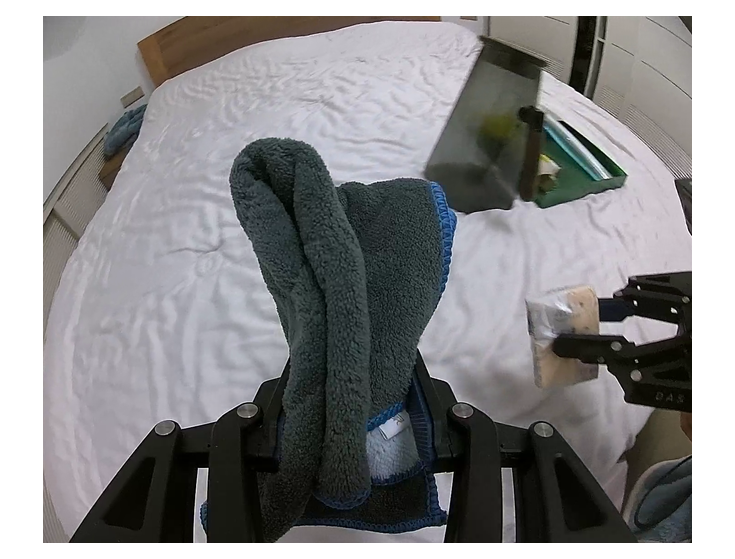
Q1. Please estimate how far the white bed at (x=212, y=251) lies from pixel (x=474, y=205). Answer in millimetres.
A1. 336 millimetres

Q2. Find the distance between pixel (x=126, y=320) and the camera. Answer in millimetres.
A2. 272 millimetres

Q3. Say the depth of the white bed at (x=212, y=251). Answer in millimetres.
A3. 323 millimetres

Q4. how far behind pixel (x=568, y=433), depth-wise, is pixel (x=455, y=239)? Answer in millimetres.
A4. 123 millimetres

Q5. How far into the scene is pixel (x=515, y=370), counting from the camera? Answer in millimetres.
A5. 228 millimetres

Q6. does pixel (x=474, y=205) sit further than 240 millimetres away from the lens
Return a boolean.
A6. true

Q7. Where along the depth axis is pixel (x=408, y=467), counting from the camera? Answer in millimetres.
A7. 81 millimetres

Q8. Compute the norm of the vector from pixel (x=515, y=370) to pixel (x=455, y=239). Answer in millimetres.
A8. 156 millimetres

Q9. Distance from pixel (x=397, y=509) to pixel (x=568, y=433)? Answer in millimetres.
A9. 220 millimetres

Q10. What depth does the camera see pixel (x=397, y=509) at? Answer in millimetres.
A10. 77 millimetres

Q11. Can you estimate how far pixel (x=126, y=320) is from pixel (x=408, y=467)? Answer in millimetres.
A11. 381 millimetres

